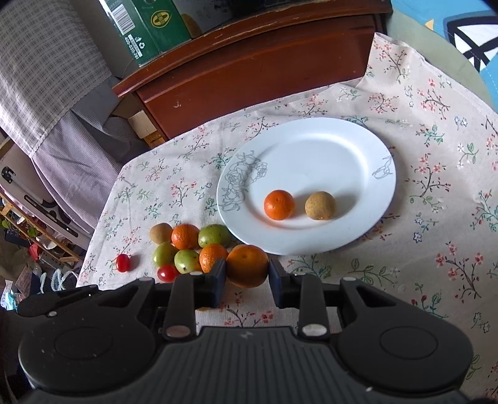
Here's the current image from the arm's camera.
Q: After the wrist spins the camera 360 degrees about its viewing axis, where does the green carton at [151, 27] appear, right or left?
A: Left
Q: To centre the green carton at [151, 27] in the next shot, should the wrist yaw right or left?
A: Left
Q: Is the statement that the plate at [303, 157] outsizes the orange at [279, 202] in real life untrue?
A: No
